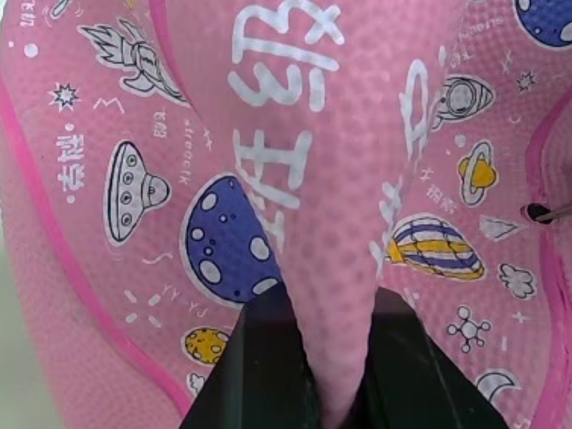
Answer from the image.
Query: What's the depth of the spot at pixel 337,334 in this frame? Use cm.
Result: It's about 6.4 cm away.
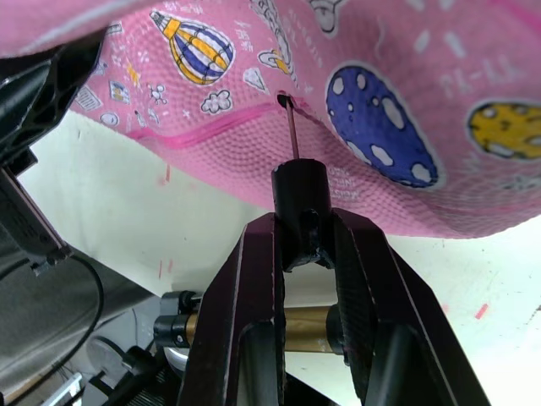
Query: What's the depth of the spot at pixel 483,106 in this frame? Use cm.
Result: It's about 6.1 cm away.
